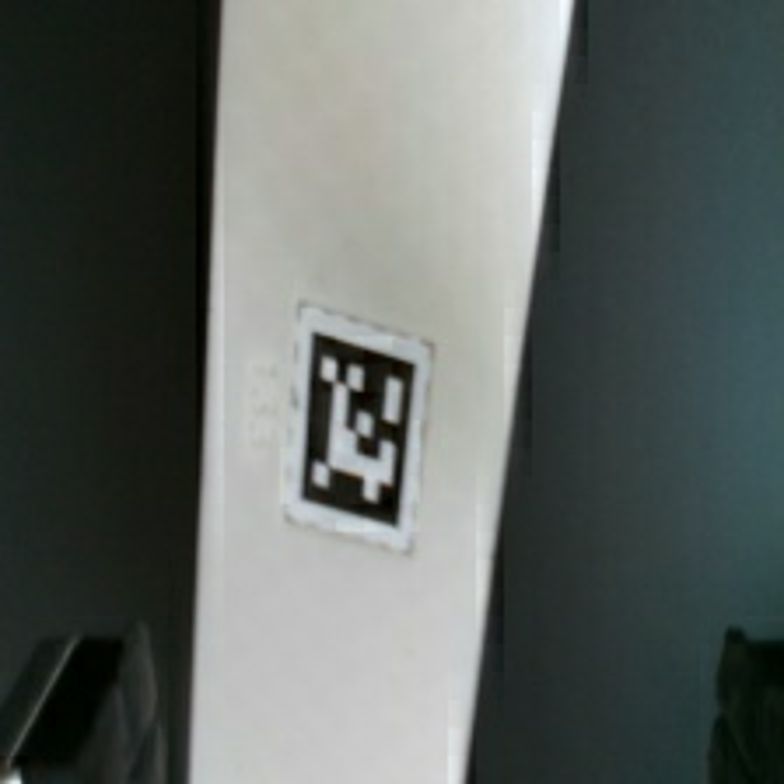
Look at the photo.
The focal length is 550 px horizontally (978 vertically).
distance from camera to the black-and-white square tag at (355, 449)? About 0.107 m
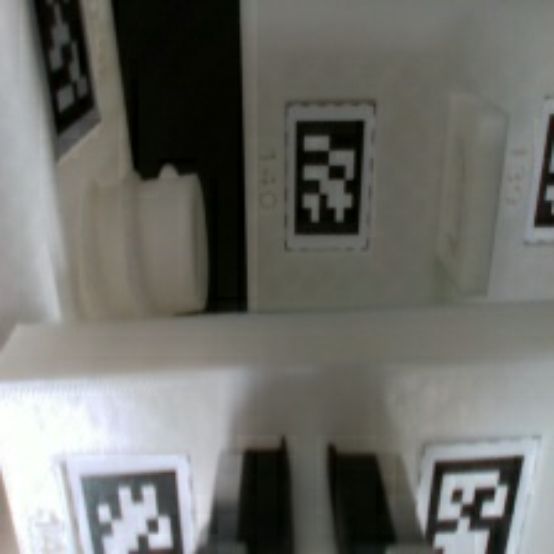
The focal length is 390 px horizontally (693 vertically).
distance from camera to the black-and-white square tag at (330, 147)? About 0.113 m
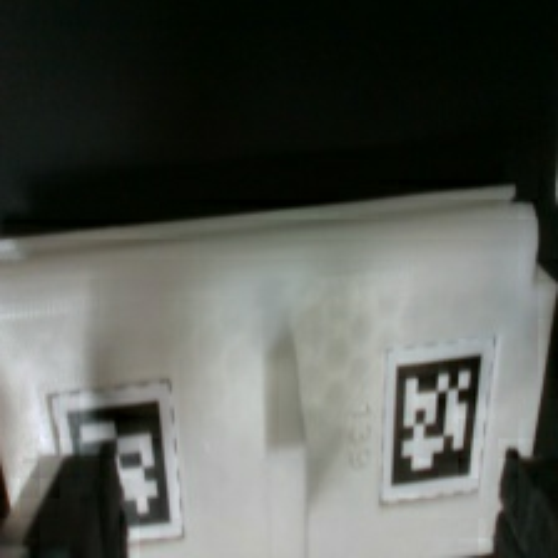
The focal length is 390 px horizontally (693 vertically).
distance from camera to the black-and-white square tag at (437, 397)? About 0.091 m
